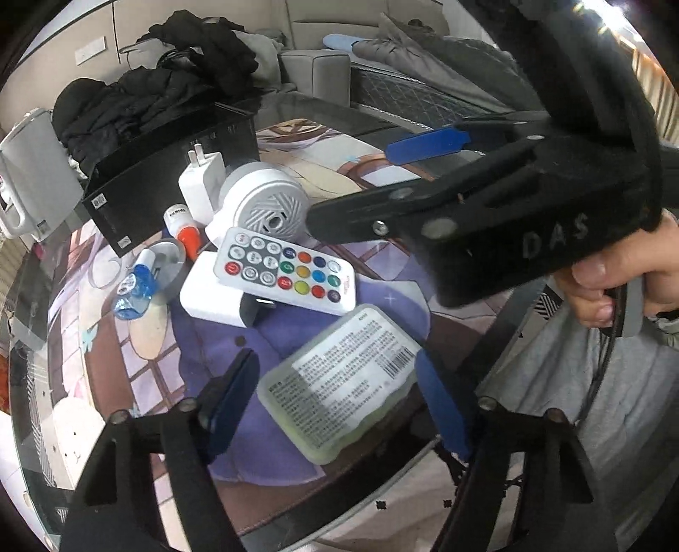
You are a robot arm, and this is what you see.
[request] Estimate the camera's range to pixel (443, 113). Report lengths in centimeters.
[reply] Its depth is about 75.2 cm.
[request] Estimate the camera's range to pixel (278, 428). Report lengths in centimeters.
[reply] Its depth is about 11.7 cm.
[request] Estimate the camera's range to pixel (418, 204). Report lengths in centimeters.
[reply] Its depth is about 6.4 cm.
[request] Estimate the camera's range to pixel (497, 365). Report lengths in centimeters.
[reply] Its depth is about 13.9 cm.
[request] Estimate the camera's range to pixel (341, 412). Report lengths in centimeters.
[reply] Its depth is about 10.9 cm.
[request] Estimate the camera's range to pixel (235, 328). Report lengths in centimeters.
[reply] Its depth is about 15.1 cm.
